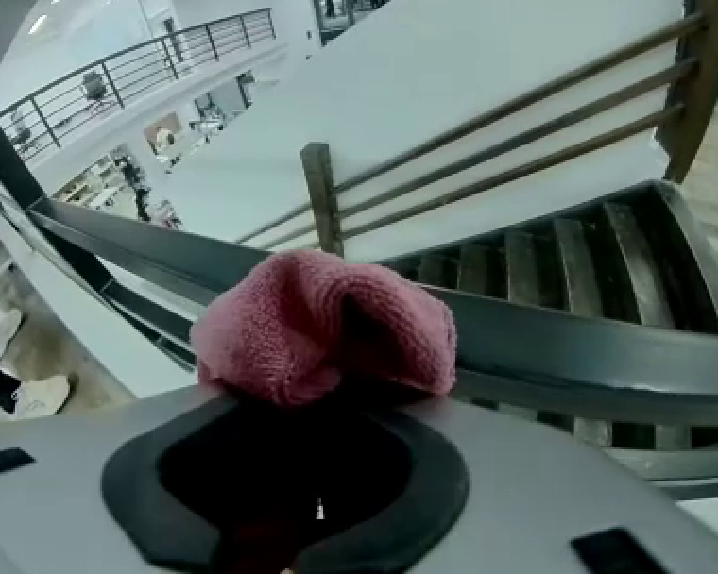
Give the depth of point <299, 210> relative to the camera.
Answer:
2.248 metres
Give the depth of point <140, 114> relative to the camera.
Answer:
3.245 metres
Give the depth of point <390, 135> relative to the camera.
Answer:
1.543 metres
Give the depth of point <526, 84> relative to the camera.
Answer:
1.107 metres
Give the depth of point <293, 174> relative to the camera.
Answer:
1.999 metres
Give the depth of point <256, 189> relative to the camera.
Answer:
2.256 metres
